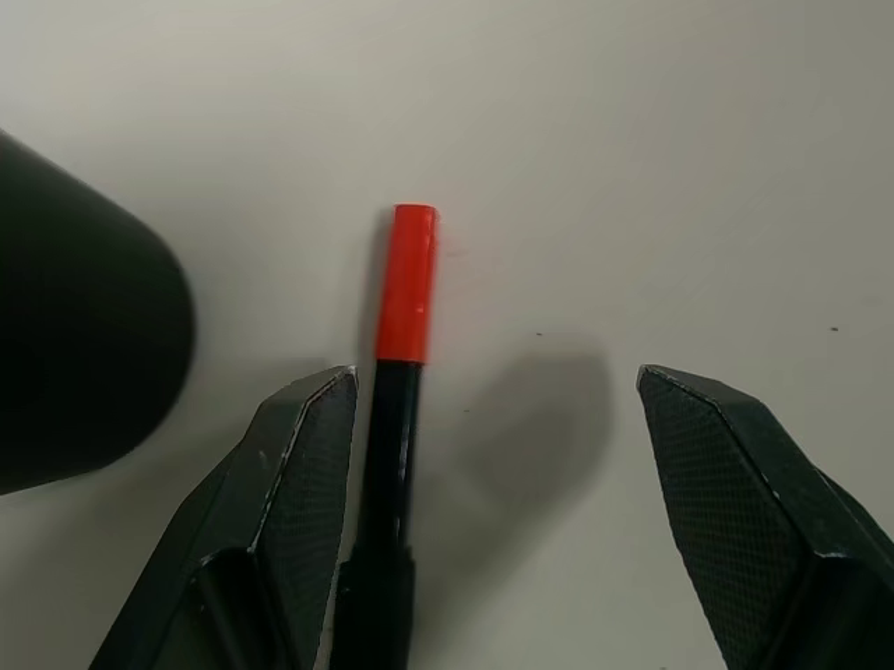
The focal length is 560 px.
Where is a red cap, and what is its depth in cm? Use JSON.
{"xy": [409, 279], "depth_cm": 11.4}
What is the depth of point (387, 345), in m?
0.11
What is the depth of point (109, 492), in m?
0.11
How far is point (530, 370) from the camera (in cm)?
11.3
